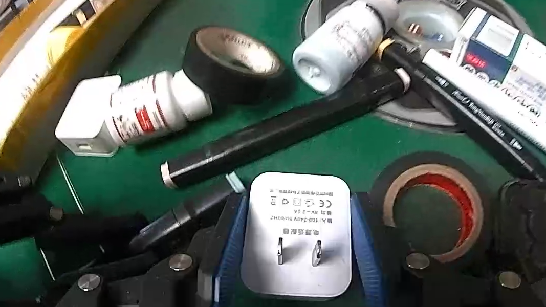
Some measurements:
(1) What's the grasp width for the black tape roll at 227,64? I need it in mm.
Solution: 53 mm
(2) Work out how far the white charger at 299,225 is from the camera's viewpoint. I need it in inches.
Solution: 4.4 in
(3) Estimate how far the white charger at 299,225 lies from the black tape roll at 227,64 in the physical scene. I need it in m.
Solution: 0.087 m
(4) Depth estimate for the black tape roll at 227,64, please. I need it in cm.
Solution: 15.5 cm
